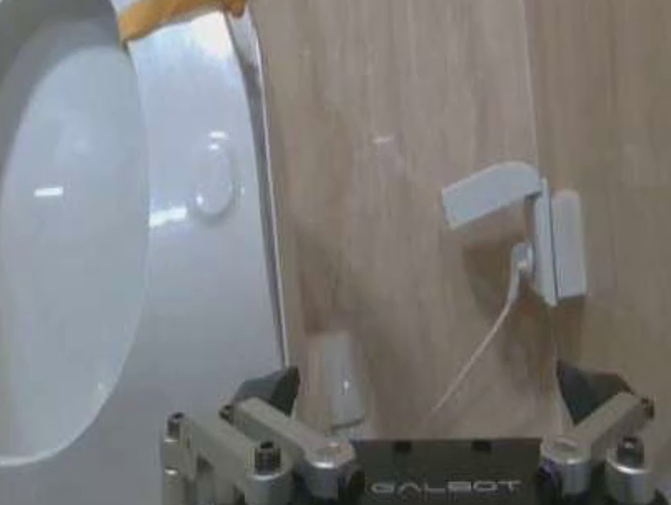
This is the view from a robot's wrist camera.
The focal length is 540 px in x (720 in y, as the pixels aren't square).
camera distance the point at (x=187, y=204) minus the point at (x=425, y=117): -33.9 cm
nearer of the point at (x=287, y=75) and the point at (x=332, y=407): The point at (x=332, y=407)
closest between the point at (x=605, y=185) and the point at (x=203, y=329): The point at (x=203, y=329)
